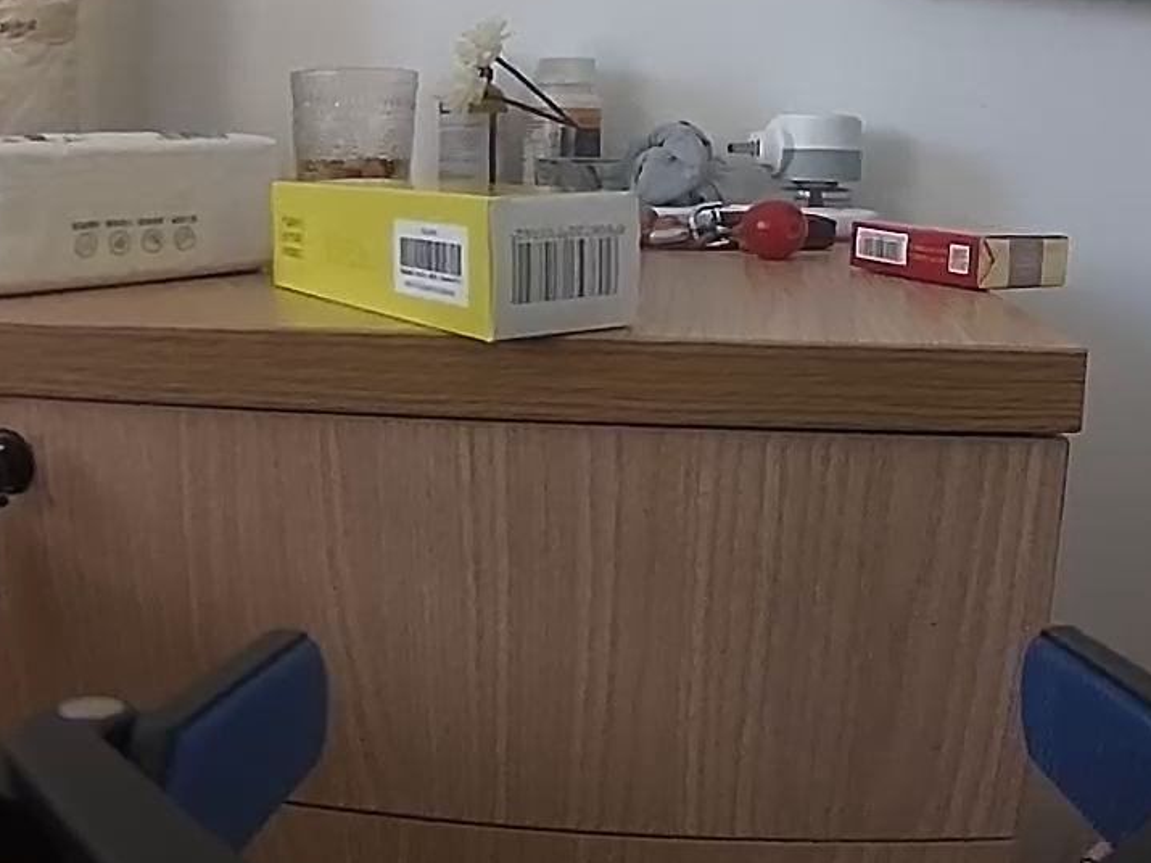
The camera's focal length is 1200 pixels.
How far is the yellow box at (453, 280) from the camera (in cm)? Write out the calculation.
Actual size ≈ 3.9 cm
Endpoints: (452, 331), (457, 191)
Size in pixels = √((457 − 452)² + (331 − 191)²) = 140 px
Distance = focal length × actual size / size in pixels = 1200 × 3.9 / 140 = 33.4 cm
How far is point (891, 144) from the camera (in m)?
0.78
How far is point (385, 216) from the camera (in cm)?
35.7
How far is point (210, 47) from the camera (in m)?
0.77
